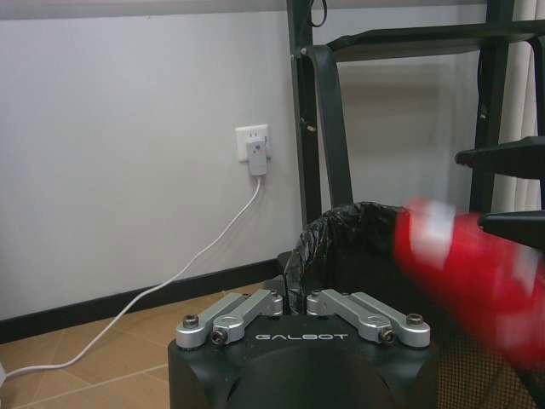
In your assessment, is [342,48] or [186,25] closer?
[342,48]

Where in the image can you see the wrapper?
(464, 272)

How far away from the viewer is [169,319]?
0.833m

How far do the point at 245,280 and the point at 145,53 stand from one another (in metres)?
0.619

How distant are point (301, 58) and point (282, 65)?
0.462 feet

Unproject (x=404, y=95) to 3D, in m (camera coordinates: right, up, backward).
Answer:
(0.369, 0.325, -0.936)

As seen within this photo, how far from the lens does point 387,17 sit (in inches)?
33.71

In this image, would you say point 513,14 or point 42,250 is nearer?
point 42,250

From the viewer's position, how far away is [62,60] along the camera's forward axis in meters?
0.682

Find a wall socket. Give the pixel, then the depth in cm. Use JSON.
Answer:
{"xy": [246, 135], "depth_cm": 83.1}

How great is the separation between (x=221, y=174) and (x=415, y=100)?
0.593 m

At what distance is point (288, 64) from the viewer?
819 mm

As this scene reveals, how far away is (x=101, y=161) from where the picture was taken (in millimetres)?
759

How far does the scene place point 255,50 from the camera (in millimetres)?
786

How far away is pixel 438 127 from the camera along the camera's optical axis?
1.000m

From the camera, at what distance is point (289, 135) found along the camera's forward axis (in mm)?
870

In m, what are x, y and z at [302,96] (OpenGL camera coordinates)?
(0.064, 0.246, -0.719)

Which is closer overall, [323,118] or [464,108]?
[323,118]

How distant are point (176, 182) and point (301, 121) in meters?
0.336

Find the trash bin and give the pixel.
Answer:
(341, 246)
